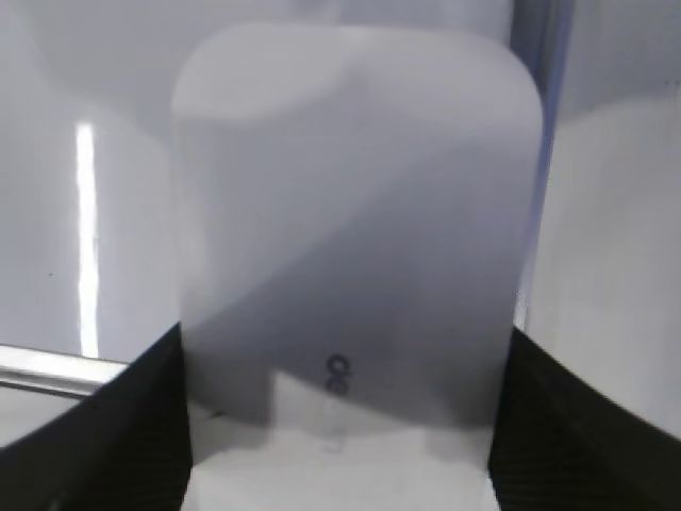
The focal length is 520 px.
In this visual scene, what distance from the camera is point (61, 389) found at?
0.246m

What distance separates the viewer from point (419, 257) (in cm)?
9.0

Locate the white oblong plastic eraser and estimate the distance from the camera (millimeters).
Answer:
(351, 224), 88 millimeters

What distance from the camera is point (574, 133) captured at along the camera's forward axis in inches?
7.31

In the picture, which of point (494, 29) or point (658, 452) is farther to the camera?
point (494, 29)

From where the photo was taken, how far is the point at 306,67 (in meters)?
0.082

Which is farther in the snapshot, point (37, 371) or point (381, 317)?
point (37, 371)

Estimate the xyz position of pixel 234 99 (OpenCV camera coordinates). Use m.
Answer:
(-0.017, -0.022, 0.083)

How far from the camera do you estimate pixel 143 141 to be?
0.212m

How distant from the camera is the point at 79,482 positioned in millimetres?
62

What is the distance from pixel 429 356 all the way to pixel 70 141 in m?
0.187

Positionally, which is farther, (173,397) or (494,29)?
(494,29)

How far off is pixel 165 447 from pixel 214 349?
18 mm

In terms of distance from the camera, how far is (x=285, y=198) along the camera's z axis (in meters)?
0.087

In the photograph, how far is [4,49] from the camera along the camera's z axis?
0.702ft

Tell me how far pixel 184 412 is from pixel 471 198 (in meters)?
0.066

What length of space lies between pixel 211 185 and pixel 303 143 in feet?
0.056

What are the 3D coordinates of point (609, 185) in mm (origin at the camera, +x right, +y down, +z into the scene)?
(95, -18, 188)
